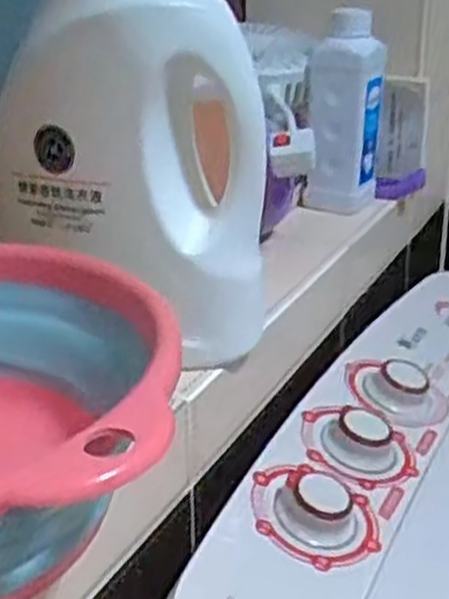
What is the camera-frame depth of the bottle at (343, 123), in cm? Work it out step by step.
Edge pixels: (351, 7), (338, 213)
Real size across the view: about 21.2 cm
Size in pixels = sqrt((351 - 338)^2 + (213 - 7)^2) = 206 px
Focal length: about 870 px
Depth = focal length * real size / size in pixels = 870 * 21.2 / 206 = 89.5 cm
